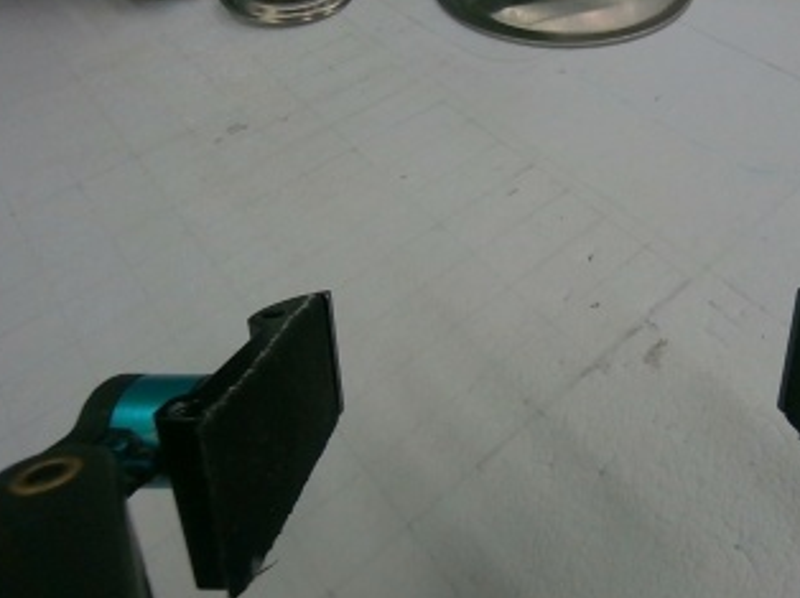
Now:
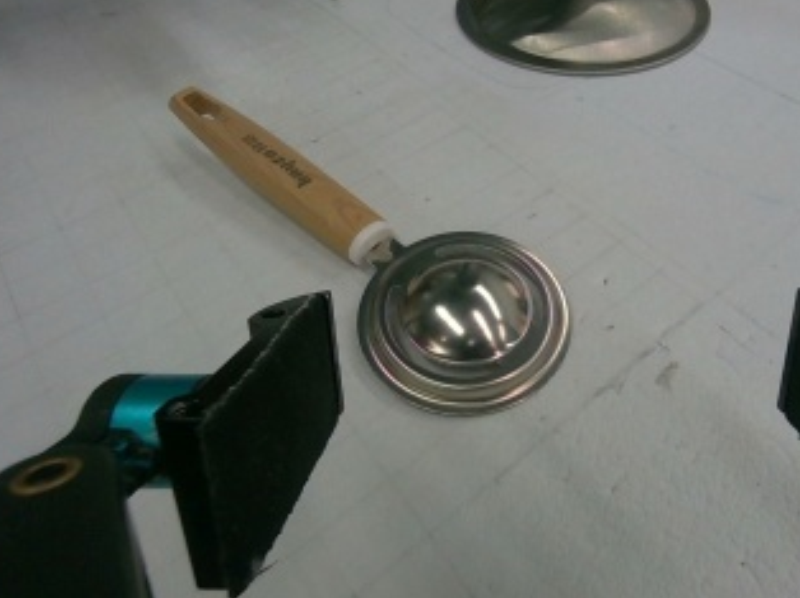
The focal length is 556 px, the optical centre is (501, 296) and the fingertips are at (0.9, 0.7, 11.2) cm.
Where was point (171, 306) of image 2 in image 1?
[133, 293]
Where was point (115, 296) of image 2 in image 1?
[73, 284]
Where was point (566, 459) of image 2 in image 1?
[552, 442]
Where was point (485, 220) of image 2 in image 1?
[464, 197]
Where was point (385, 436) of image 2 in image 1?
[363, 423]
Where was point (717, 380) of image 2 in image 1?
[707, 357]
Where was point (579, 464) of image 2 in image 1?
[565, 447]
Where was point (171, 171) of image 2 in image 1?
[133, 153]
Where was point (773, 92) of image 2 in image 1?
[760, 62]
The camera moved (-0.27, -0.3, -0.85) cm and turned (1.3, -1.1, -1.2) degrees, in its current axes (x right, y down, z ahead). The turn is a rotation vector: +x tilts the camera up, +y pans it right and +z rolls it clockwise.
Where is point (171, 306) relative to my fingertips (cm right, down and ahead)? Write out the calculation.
Same point in image 1: (133, 293)
Lens distortion: small
Corrected for the turn = (133, 293) rotated by (-1.3, 1.1, 1.2) degrees = (148, 298)
Parallax in x = 148 - 171 = -23 px
Pixels from centre = 148 - 501 = -353 px
Depth = (focal length * move right - pixels from centre * move ahead) / parallax = (556 * (-0.27) - (-353) * (-0.85)) / (-23) = (-150.12 - 300.05) / (-23) = -450.17 / (-23) = 19.6 cm
Right of the camera = (x - centre x) * depth / focal length = (171 - 501) * 19.6 / 556 = -11.6 cm
Down from the camera = (y - centre y) * depth / focal length = (306 - 296) * 19.6 / 556 = 0.4 cm
From the fingertips = (right, down, depth) - fingertips = (-11.6, 0.4, 19.6) - (0.9, 0.7, 11.2) = (-12.5, -0.3, 8.4) cm
Between the fingers? no
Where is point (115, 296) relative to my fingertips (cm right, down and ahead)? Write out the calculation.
Same point in image 1: (73, 284)
Lens distortion: small
Corrected for the turn = (73, 284) rotated by (-1.3, 1.1, 1.2) degrees = (90, 288)
Parallax in x = 90 - 115 = -25 px
Pixels from centre = 90 - 501 = -411 px
Depth = (focal length * move right - pixels from centre * move ahead) / parallax = (556 * (-0.27) - (-411) * (-0.85)) / (-25) = (-150.12 - 349.35) / (-25) = -499.47 / (-25) = 20.0 cm
Right of the camera = (x - centre x) * depth / focal length = (115 - 501) * 20.0 / 556 = -13.9 cm
Down from the camera = (y - centre y) * depth / focal length = (296 - 296) * 20.0 / 556 = 0.0 cm
From the fingertips = (right, down, depth) - fingertips = (-13.9, 0.0, 20.0) - (0.9, 0.7, 11.2) = (-14.8, -0.7, 8.8) cm
Between the fingers? no
